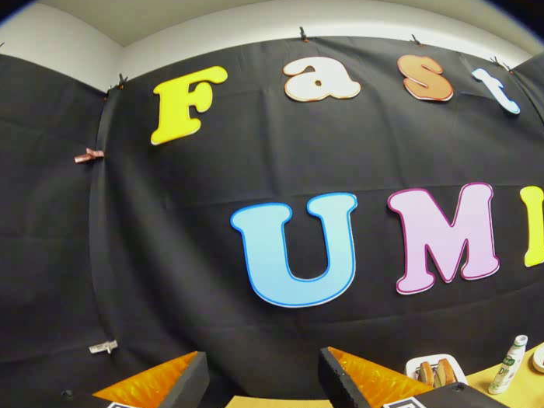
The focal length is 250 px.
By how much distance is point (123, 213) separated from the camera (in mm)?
700

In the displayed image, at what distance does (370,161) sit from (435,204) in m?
0.227

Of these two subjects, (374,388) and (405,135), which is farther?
(405,135)

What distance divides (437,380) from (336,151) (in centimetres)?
68.8

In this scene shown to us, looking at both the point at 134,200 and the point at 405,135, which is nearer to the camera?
the point at 405,135

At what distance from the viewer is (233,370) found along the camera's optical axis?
1.851ft

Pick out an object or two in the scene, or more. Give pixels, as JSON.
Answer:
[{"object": "yellow table", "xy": [528, 392]}, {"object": "small white bottle", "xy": [509, 365]}]

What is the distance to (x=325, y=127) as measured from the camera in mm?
686

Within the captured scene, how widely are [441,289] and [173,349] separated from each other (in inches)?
32.33

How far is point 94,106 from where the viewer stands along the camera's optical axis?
0.774m

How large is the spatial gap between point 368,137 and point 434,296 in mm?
539

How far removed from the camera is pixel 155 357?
0.593m

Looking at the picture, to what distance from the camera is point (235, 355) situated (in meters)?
0.575

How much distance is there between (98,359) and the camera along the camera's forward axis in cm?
49.0

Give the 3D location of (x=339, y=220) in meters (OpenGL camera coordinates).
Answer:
(0.173, -0.045, -0.623)

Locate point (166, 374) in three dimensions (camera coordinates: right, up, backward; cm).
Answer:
(-5.4, -9.9, -9.1)

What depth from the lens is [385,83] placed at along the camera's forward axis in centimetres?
68.0

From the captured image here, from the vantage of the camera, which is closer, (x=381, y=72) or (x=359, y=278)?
(x=359, y=278)
